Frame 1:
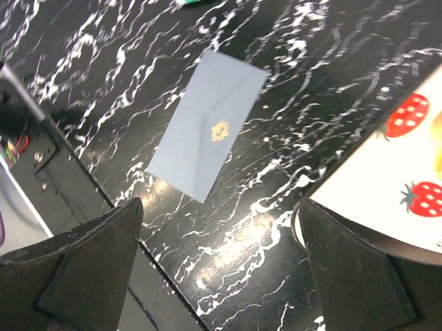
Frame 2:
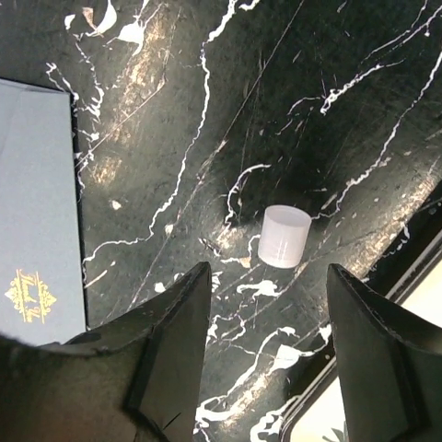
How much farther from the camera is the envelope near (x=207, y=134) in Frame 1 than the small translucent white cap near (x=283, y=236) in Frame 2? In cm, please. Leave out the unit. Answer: 26.7
